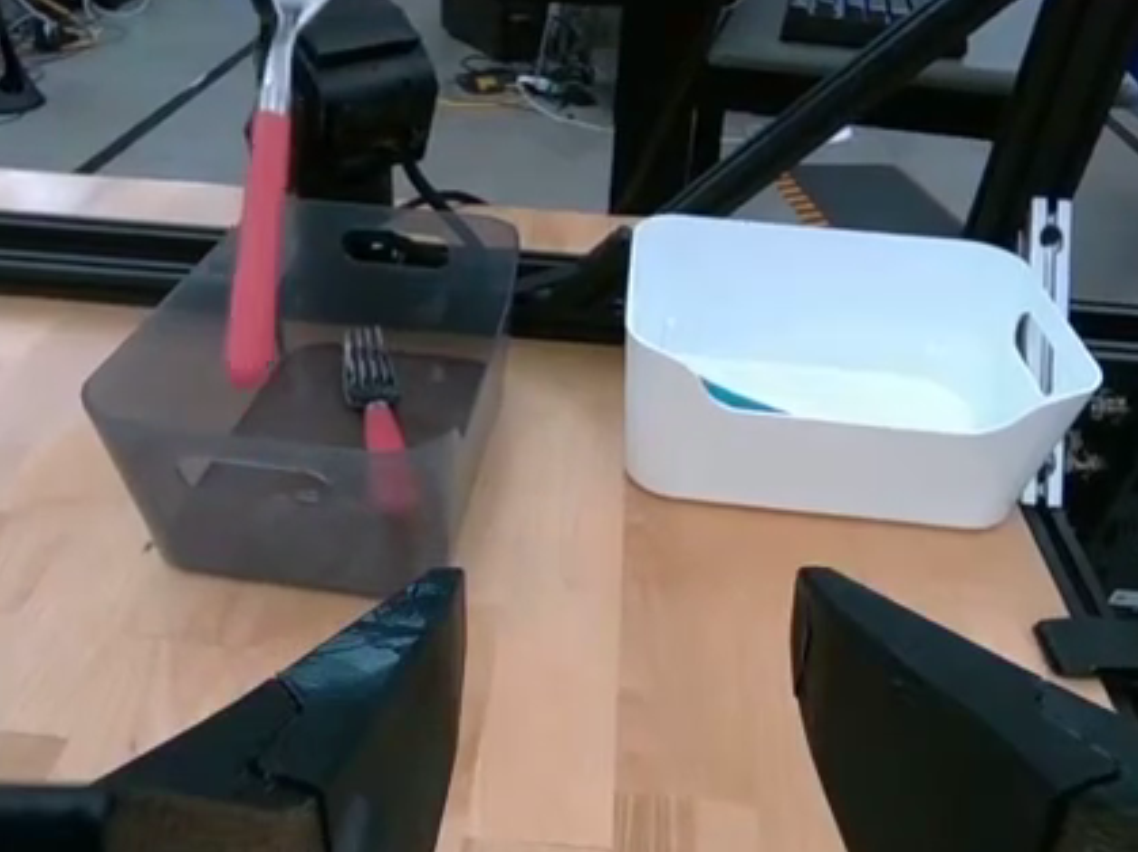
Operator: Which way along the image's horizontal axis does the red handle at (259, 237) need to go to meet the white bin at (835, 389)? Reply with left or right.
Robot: right
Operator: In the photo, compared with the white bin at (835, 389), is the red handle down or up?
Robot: up
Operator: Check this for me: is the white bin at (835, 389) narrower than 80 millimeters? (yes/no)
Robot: No.
